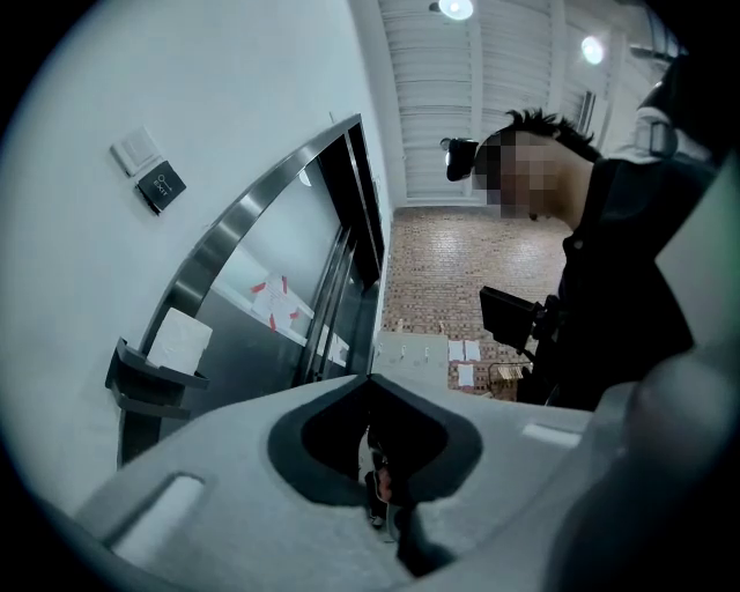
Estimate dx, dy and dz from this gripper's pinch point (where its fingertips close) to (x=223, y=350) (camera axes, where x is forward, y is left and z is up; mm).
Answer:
(427, 575, -169)

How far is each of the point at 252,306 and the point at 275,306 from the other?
153 mm

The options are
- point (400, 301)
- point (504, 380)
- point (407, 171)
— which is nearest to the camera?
point (504, 380)

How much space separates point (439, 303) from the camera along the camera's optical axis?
285.9 centimetres

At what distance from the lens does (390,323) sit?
2.809m

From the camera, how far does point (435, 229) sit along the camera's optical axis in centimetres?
396.3

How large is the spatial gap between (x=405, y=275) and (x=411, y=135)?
351.1 centimetres

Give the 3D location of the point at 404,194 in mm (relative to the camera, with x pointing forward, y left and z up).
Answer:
(4443, -929, 2763)

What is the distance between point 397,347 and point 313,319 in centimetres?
131.6

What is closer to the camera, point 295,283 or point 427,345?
point 295,283

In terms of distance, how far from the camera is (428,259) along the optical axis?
345.1 centimetres

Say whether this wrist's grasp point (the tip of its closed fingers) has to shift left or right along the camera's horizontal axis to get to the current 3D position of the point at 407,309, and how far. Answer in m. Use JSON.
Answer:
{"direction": "right", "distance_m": 0.614}

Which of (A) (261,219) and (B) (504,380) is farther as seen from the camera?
(B) (504,380)

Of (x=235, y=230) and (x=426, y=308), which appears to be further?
(x=426, y=308)

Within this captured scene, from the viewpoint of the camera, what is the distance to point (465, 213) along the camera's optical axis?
4.213 metres

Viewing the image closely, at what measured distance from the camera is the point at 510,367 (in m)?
1.943

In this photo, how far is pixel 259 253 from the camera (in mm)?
725

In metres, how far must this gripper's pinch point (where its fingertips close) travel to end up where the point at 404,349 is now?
2.152

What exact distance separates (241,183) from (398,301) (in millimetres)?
2794

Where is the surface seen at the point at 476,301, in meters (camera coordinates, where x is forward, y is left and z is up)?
(2.769, -1.853, -0.135)

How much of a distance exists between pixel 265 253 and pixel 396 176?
438.6 cm

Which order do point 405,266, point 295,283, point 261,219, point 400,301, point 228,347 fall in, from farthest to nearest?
point 405,266, point 400,301, point 295,283, point 261,219, point 228,347

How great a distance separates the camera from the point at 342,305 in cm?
179.9

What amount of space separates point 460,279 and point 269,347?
322.2cm

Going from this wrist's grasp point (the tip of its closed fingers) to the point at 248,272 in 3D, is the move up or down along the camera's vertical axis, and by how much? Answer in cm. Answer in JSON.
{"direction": "up", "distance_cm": 14.6}

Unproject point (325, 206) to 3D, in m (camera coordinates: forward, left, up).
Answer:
(1.331, 0.375, 0.723)

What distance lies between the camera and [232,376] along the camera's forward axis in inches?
22.08
